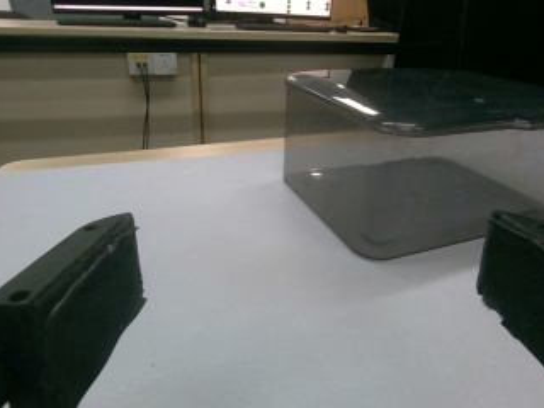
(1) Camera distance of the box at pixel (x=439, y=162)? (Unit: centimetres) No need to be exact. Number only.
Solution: 24
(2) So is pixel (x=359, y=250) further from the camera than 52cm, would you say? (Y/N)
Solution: N
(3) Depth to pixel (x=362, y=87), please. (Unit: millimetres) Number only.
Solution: 290
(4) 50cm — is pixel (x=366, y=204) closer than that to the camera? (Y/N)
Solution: Y
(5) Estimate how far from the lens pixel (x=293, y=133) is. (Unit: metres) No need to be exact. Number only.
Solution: 0.34
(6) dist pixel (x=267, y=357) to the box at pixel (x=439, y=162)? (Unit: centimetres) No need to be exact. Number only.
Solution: 16
